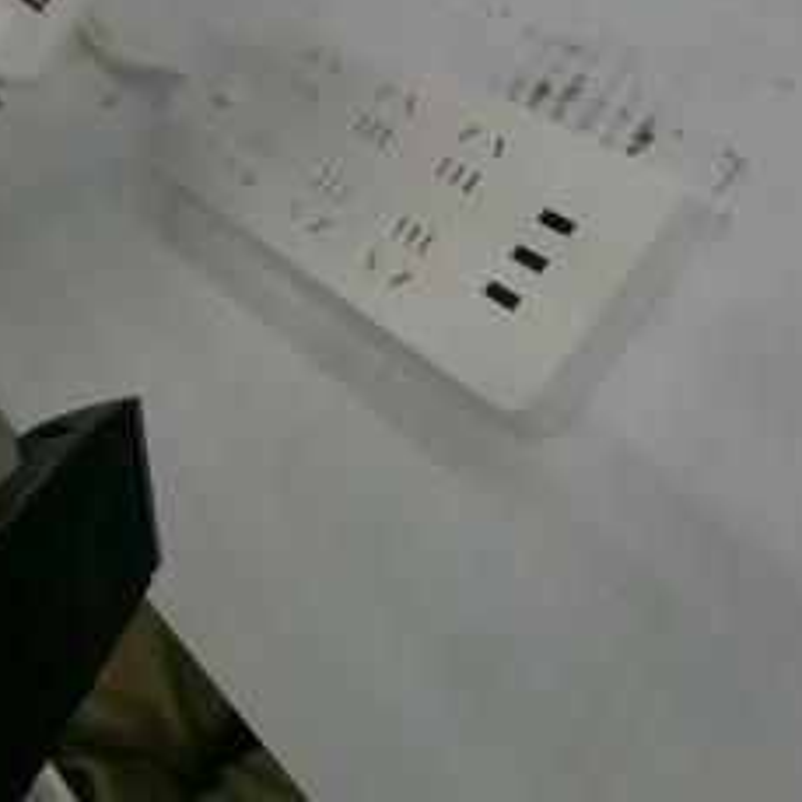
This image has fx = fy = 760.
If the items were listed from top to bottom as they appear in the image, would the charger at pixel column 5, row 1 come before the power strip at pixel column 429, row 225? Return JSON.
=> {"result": "yes"}
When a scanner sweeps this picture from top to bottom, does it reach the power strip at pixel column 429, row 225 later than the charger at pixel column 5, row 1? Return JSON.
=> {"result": "yes"}
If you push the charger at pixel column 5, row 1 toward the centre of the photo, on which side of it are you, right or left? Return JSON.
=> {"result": "left"}
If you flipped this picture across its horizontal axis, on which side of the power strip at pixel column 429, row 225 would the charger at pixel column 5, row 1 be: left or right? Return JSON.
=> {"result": "left"}
